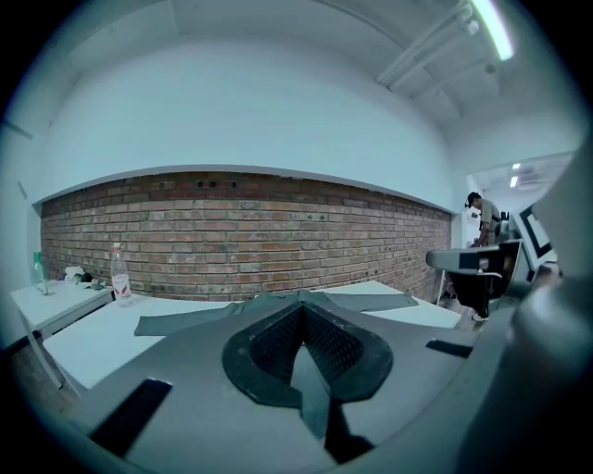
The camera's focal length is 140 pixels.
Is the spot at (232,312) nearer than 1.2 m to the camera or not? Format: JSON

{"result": true}

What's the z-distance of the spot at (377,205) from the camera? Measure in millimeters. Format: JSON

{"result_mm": 1023}

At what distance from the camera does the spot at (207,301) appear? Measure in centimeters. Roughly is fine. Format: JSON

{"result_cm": 67}

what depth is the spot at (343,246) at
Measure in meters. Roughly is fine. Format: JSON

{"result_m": 0.92}

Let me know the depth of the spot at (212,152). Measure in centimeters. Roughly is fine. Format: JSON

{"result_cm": 55}

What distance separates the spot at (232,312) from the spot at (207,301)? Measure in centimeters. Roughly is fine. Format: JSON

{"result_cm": 27}

